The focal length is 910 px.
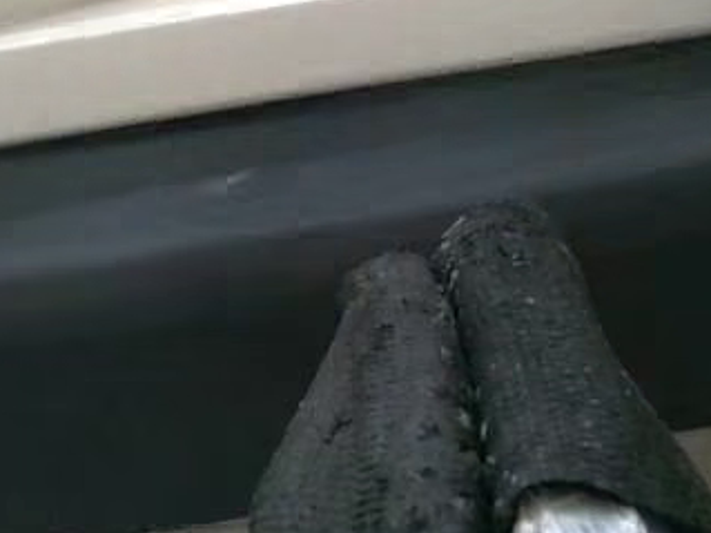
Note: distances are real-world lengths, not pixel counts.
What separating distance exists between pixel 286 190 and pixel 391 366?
181 mm

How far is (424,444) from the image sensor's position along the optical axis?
0.063 m

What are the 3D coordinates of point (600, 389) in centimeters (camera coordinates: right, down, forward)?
(1.8, 0.9, 6.6)

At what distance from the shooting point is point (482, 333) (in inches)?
2.92

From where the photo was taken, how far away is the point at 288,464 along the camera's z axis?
67mm

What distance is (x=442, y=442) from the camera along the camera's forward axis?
6.3 centimetres

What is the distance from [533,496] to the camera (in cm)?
5.9

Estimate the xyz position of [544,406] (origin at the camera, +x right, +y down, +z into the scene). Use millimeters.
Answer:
(13, 10, 64)

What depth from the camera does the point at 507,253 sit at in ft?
0.291

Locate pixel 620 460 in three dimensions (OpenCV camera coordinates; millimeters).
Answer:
(18, 13, 61)

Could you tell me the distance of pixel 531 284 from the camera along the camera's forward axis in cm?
8.1

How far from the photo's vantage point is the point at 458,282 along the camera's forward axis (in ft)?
0.286

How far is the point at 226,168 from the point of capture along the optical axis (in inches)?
10.25
